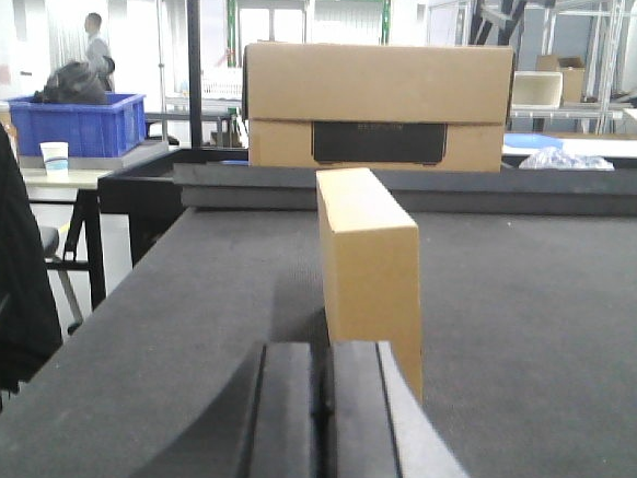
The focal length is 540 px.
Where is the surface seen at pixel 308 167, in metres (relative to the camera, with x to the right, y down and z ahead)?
(-0.018, -0.125, 0.943)

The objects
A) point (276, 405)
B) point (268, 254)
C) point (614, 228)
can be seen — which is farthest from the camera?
point (614, 228)

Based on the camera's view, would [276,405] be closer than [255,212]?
Yes

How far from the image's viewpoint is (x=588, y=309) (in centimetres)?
58.5

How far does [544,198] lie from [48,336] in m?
0.928

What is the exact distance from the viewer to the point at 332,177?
1.680 feet

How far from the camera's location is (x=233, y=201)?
0.925m

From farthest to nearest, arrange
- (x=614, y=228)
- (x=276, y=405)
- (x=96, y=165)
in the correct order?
(x=96, y=165) → (x=614, y=228) → (x=276, y=405)

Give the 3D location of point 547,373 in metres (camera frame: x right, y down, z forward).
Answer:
(0.186, 0.109, 0.449)

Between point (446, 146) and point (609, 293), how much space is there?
46.6cm

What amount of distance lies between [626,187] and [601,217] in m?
0.071

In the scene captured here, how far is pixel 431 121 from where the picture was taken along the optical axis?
3.264ft

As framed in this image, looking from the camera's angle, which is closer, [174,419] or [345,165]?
[174,419]

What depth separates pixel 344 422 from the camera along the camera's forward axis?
0.290 ft

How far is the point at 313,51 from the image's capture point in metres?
0.932

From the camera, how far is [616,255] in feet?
2.504

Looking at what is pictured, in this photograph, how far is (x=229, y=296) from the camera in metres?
0.584

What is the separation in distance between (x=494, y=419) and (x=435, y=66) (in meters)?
0.724

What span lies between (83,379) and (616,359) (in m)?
0.442

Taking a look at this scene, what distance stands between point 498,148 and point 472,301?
1.750 feet

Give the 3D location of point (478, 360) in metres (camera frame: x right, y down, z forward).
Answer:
(0.136, 0.103, 0.467)

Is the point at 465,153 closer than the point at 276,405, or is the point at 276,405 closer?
the point at 276,405

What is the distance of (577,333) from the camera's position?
526 mm
